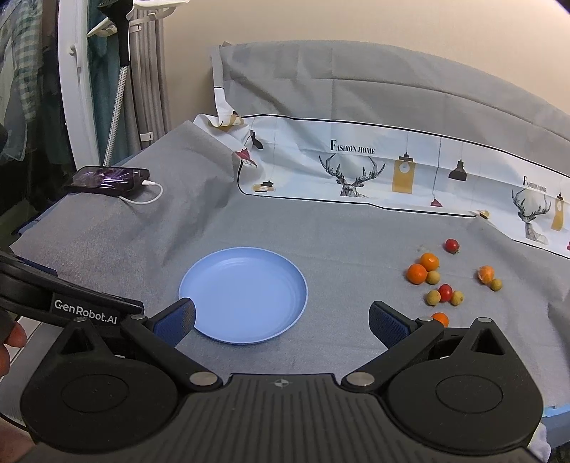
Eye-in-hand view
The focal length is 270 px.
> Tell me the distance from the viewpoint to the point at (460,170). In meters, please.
0.618m.
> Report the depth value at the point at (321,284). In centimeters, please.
45.2cm.
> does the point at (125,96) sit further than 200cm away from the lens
Nope.
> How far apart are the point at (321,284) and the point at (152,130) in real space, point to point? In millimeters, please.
785mm.
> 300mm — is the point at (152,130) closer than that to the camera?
Nope.
